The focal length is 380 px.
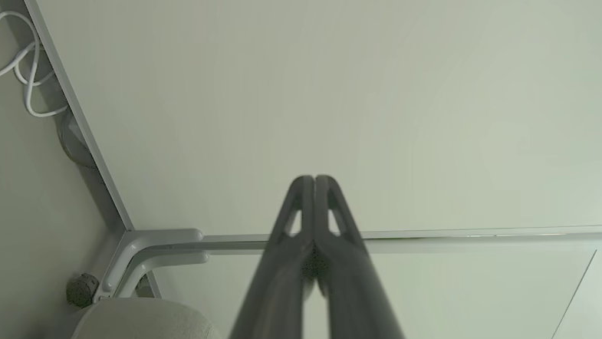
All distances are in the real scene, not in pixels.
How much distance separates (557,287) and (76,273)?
1148 millimetres

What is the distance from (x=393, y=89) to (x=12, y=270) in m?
0.74

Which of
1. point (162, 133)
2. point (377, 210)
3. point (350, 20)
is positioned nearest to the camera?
point (350, 20)

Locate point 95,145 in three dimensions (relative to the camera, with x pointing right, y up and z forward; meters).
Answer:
(-0.420, 0.051, 0.784)

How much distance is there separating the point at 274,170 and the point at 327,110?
182mm

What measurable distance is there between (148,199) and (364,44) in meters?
0.58

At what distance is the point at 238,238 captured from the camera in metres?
0.93

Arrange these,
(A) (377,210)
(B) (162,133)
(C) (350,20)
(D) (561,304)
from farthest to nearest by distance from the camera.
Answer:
(D) (561,304)
(A) (377,210)
(B) (162,133)
(C) (350,20)

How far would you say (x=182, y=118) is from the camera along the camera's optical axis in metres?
0.74

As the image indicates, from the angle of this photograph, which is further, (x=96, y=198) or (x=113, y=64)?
(x=96, y=198)

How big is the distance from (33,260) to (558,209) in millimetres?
1099

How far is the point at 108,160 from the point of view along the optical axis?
2.646 feet

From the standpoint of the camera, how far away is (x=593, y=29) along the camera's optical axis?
0.59 meters

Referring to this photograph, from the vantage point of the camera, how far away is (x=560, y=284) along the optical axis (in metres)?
0.91

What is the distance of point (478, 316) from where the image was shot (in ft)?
3.29

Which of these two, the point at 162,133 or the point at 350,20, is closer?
the point at 350,20

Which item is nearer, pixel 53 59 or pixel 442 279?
pixel 53 59

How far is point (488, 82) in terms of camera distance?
0.66 metres

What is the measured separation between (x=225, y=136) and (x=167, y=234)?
32.7 centimetres

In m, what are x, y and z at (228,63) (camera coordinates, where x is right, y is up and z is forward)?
(-0.127, 0.189, 0.664)

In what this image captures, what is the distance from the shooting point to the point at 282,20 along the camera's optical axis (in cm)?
61.5

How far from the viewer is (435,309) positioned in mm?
1000

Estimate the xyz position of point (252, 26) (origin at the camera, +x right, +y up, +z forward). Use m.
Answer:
(-0.080, 0.241, 0.624)
